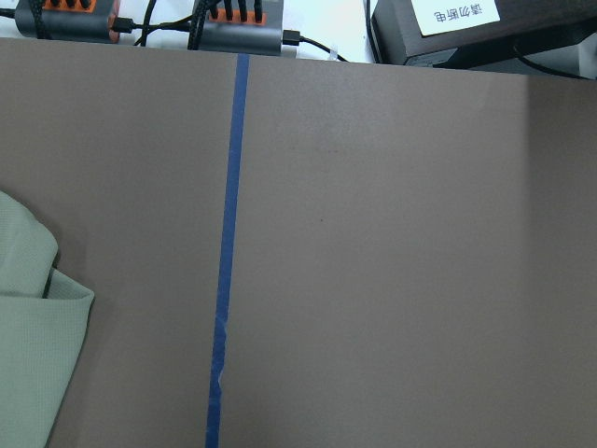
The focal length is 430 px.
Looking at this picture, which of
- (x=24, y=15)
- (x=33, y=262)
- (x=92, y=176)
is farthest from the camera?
(x=24, y=15)

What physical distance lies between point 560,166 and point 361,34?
9.73 inches

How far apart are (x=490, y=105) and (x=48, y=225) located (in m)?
0.379

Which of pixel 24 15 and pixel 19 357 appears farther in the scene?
pixel 24 15

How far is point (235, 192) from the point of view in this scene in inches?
13.89

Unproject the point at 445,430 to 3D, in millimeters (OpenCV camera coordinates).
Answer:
(116, 166, 343)

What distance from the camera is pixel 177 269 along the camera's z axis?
0.345 m

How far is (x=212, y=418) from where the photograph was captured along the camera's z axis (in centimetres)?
33.6

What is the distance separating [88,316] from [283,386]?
0.163 m

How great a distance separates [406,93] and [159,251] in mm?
244

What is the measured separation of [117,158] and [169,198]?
5.4 centimetres

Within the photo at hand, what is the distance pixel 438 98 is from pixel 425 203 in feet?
0.301

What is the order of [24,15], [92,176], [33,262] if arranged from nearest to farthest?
[33,262]
[92,176]
[24,15]

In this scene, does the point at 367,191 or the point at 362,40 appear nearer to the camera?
the point at 367,191

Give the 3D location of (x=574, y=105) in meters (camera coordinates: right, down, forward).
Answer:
(0.238, -0.102, 0.374)

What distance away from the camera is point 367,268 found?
0.352 metres

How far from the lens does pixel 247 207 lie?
352mm

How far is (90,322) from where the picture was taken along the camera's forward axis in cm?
33.9

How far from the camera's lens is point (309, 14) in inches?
18.74

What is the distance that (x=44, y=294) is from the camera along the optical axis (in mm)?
334

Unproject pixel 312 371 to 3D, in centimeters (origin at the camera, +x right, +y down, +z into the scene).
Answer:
(1.1, 11.8, 34.3)

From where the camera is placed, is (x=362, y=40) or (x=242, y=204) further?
(x=362, y=40)

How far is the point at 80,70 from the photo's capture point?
35.6 cm
